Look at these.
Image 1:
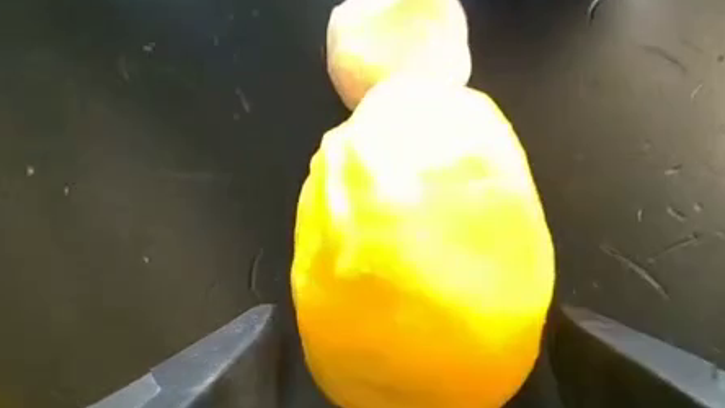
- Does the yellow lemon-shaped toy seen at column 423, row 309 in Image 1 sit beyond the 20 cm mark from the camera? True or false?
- False
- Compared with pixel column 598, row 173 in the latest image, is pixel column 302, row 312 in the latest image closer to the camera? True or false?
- True
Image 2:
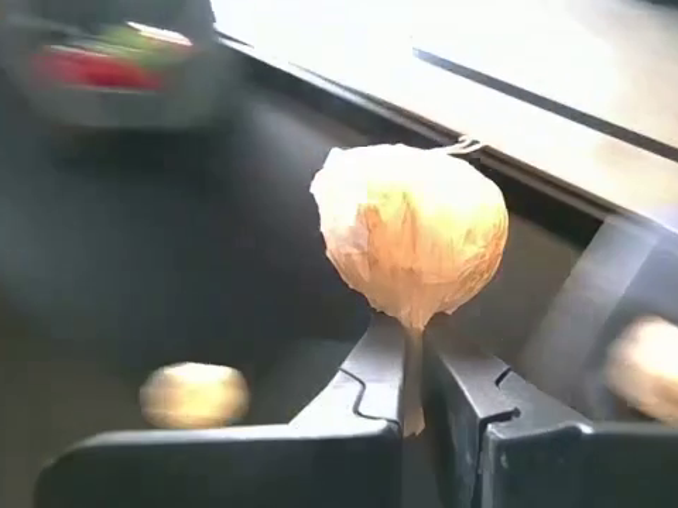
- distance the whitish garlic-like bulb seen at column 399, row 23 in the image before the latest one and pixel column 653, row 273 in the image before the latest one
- About 8.6 cm
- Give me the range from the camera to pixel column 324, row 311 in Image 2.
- About 29.2 cm
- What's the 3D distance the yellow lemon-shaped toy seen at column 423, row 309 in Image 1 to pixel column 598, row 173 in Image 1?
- About 8.4 cm
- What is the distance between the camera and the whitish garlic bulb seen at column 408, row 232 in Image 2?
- About 10.3 cm
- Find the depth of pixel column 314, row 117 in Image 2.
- About 41.5 cm
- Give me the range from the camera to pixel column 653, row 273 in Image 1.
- About 12.9 cm
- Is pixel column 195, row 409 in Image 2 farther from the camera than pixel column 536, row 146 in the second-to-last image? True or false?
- True
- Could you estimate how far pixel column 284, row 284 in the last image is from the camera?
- About 30.8 cm
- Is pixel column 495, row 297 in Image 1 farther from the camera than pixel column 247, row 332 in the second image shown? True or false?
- False
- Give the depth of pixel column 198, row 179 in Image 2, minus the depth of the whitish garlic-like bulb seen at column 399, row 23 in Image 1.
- 25.8 cm
